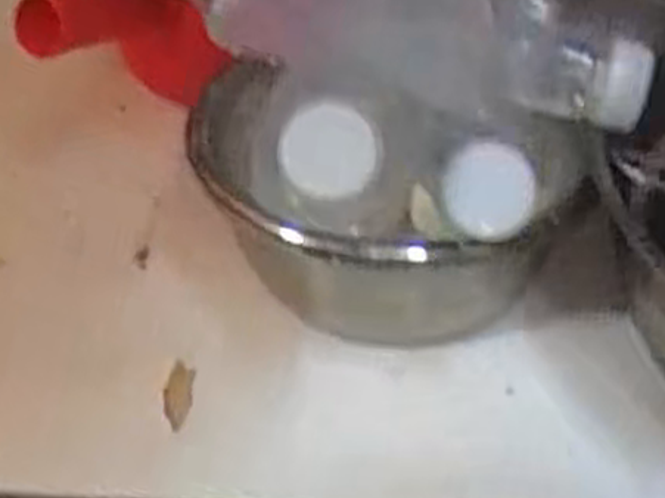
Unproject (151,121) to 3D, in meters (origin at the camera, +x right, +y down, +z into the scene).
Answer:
(-0.114, -0.080, 0.741)

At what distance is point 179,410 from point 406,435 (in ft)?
0.37

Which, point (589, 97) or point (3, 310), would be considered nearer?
point (589, 97)

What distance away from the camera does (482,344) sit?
62.5 cm

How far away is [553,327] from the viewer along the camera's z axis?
64.1 centimetres

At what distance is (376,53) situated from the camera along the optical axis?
0.57m

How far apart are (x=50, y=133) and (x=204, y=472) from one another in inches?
11.62

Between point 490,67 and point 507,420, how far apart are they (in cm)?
17.5

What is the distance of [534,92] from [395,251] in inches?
4.16

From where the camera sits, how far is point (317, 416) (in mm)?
590

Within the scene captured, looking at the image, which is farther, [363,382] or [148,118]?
[148,118]

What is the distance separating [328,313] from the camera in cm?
59.8

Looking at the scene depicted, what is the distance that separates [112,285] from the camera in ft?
2.14

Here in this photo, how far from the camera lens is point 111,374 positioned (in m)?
0.61

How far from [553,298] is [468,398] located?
79 millimetres

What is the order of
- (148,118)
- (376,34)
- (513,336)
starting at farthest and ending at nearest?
(148,118) → (513,336) → (376,34)

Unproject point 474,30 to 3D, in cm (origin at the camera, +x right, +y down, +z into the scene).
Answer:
(6.5, -10.1, 54.0)

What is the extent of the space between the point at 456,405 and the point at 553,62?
177 mm

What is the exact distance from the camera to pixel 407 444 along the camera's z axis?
58.6 centimetres

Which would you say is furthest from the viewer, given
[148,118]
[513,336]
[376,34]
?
[148,118]

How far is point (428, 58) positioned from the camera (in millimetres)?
565

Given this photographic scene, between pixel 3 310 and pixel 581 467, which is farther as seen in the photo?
pixel 3 310

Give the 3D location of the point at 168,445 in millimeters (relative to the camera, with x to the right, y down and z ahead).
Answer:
(-81, 97, 590)
